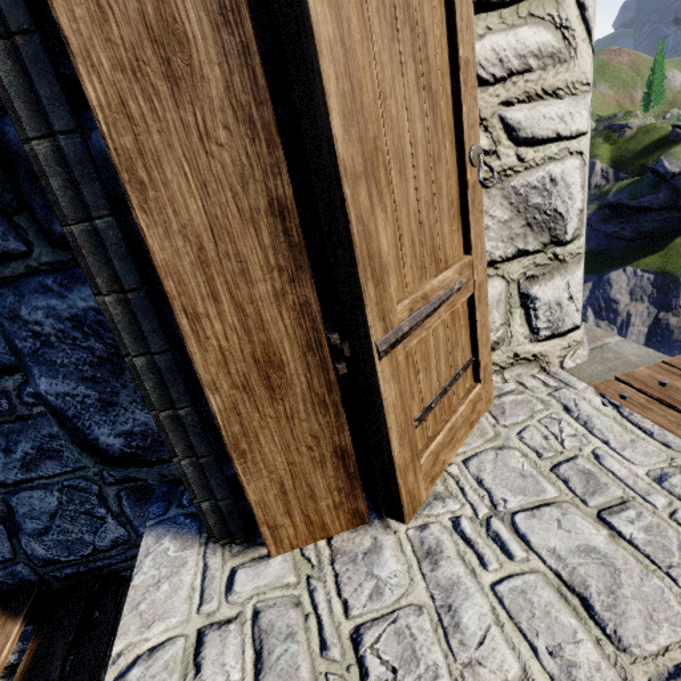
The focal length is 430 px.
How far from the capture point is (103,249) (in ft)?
3.68

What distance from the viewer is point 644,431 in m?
1.54

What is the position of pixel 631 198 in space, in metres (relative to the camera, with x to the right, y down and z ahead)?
(29.75, -14.32, 42.75)

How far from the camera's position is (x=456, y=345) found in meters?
1.64

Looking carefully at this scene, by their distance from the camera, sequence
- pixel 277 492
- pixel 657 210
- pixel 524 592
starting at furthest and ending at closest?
pixel 657 210 > pixel 277 492 > pixel 524 592

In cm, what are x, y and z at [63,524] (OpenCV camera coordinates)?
(-228, 154, 357)

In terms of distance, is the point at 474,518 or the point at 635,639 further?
the point at 474,518

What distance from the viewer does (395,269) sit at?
49.2 inches

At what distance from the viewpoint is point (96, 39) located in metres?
0.89

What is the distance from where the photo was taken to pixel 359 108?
101cm

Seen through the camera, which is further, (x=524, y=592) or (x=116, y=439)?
(x=116, y=439)

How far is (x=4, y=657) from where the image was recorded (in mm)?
3066

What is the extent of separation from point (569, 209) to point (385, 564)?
5.29 ft

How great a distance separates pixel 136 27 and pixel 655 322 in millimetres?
46960

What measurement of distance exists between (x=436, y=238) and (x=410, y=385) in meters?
0.50

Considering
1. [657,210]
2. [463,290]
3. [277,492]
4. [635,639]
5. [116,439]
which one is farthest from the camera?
[657,210]

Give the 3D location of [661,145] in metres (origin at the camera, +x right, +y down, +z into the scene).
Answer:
(37.71, -22.64, 49.23)

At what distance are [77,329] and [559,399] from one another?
6.40ft

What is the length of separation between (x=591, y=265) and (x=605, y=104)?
40.4m

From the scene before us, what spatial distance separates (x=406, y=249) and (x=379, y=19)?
56 centimetres

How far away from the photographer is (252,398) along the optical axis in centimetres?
120

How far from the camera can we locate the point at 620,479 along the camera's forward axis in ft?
4.47
